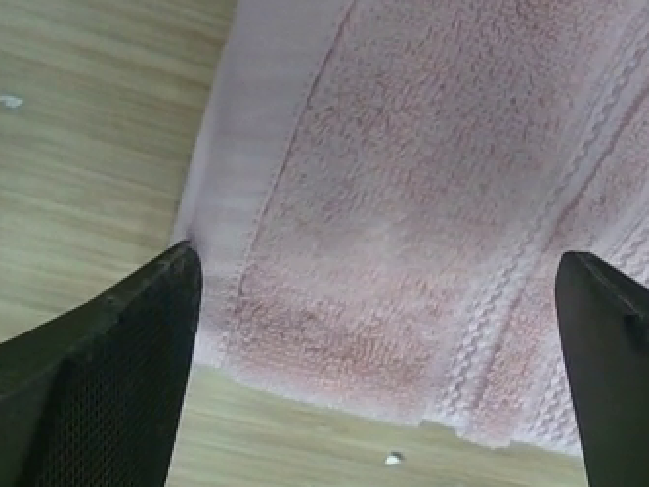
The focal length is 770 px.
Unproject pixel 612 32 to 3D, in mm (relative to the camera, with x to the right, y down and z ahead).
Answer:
(52, -38, 131)

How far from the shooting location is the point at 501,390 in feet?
0.617

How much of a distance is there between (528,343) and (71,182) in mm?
107

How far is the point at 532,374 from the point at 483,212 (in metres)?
0.050

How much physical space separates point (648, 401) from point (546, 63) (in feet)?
0.216

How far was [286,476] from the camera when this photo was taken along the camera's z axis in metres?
0.229

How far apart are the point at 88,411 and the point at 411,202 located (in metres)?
0.080

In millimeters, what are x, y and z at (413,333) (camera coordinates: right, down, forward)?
(21, 20, 178)

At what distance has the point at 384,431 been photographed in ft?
0.698

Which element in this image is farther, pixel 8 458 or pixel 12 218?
pixel 12 218

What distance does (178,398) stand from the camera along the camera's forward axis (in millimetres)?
138

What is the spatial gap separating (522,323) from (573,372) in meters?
0.039

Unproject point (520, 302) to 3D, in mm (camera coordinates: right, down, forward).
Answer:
(44, 13, 171)

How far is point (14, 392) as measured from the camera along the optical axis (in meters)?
0.084

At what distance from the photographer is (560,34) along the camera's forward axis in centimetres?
13.2

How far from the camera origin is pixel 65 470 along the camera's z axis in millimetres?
91

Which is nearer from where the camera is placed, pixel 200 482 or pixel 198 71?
pixel 198 71

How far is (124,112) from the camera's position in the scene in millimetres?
149

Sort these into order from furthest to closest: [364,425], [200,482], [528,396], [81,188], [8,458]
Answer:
1. [200,482]
2. [364,425]
3. [528,396]
4. [81,188]
5. [8,458]

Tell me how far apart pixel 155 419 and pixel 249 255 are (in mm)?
49

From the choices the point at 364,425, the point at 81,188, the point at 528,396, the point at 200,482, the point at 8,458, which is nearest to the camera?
the point at 8,458

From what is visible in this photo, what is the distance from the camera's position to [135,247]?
17.2cm

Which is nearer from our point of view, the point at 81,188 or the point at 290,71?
the point at 290,71
